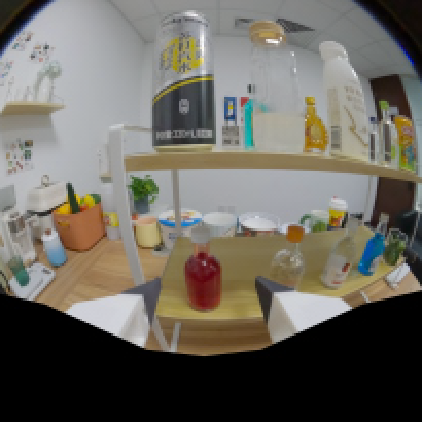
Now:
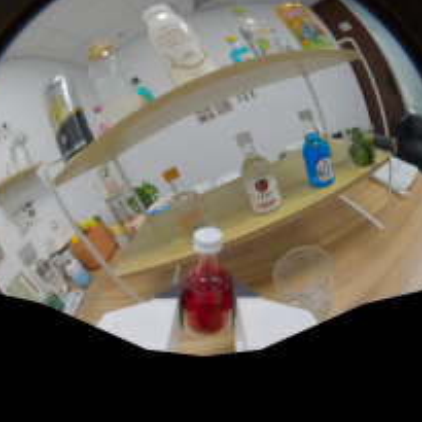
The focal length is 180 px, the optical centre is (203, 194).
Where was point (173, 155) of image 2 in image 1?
hidden
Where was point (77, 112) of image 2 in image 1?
[208, 81]
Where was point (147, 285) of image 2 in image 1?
hidden
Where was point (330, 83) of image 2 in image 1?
hidden
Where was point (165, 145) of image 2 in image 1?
hidden
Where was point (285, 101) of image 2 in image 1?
hidden
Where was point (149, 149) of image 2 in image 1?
hidden
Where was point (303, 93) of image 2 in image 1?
hidden
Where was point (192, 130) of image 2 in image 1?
hidden
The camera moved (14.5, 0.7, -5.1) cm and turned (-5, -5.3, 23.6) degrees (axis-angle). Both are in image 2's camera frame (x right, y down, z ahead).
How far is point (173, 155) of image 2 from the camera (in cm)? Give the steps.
Same point in image 1: hidden, so can't triangulate
Estimated depth ≈ 196.9 cm
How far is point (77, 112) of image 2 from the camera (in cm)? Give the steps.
Same point in image 1: (208, 81)
Lens distortion: too large to triangulate
Estimated depth ≈ 17.6 cm
